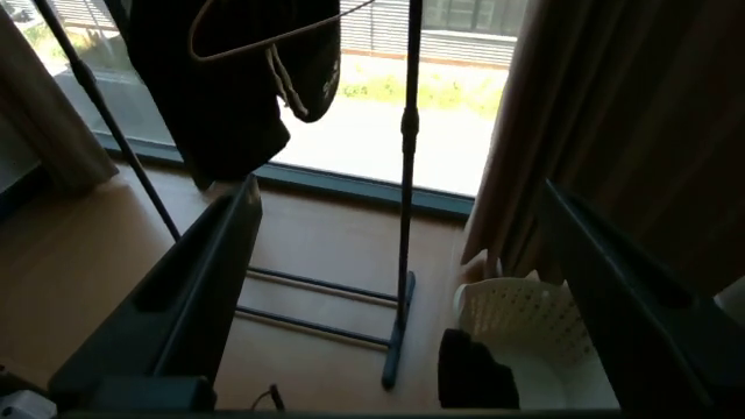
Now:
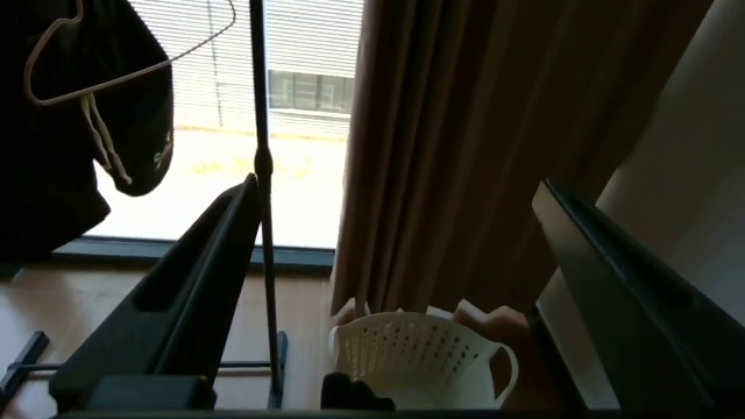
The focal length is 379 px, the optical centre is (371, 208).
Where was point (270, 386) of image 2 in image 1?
[395, 319]
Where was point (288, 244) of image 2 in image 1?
[428, 187]
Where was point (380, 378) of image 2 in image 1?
[501, 338]
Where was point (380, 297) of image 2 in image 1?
[515, 254]
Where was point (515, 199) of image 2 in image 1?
[716, 173]
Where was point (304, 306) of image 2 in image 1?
[436, 250]
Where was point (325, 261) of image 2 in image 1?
[463, 209]
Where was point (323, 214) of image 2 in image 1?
[466, 161]
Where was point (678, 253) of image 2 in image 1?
out of view
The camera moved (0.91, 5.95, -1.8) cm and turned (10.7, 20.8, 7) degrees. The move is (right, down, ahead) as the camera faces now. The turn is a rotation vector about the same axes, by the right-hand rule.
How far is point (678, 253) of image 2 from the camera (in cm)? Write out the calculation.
Same point in image 1: out of view, so can't triangulate
Depth by eye ≈ 95.4 cm
